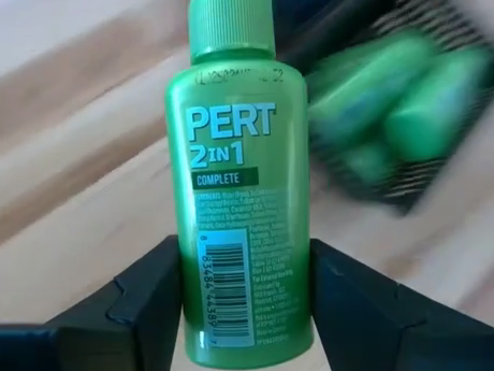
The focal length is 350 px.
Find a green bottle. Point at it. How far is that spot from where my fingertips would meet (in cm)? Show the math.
Where the fingertips would meet: pixel (241, 257), depth ≈ 11.0 cm
Green bottle: pixel (236, 97), depth ≈ 8.3 cm
Forward = object depth - fingertip depth = 8.3 - 11.0 = -2.7 cm
Right of the fingertips ≈ -0.4 cm
Down from the fingertips ≈ -4.3 cm
Distance = √(forward² + right² + down²) = √((-2.7)² + (-0.4)² + (-4.3)²) = 5.1 cm
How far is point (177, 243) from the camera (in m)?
0.098
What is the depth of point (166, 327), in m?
0.084
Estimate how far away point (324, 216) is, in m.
0.244
